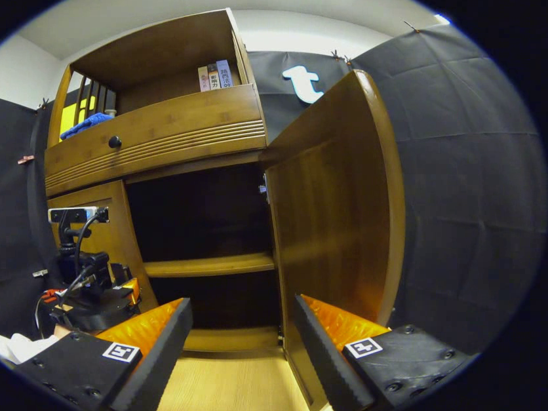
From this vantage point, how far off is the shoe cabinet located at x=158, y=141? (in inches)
12.7 in

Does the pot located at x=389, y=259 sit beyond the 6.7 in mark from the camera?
I'd need a view that shows the pot, and this one doesn't.

